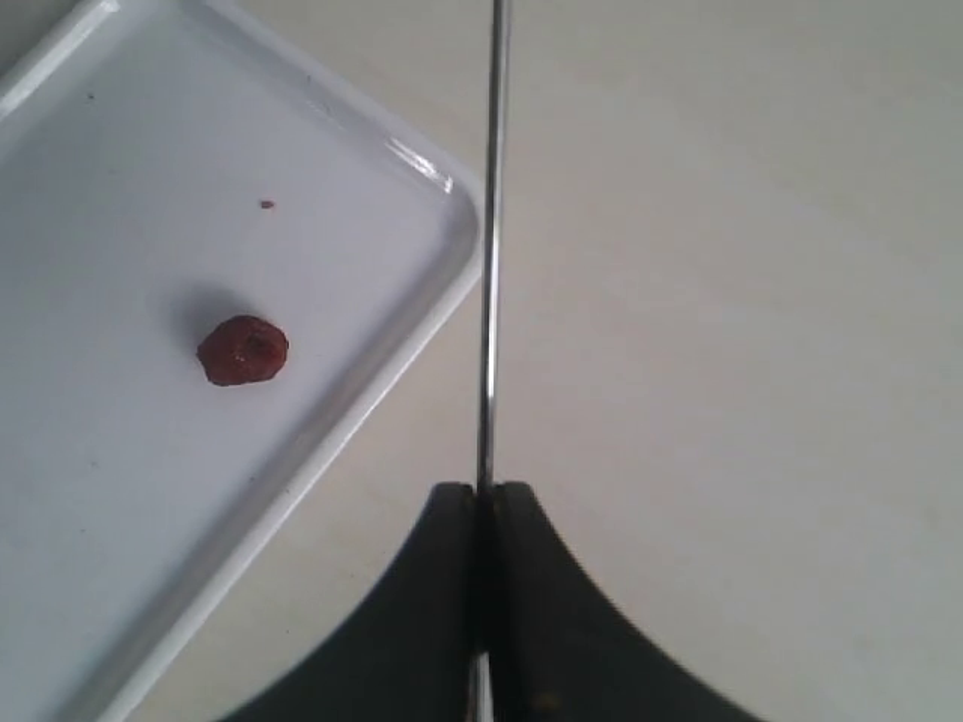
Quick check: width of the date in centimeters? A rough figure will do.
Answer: 3 centimeters
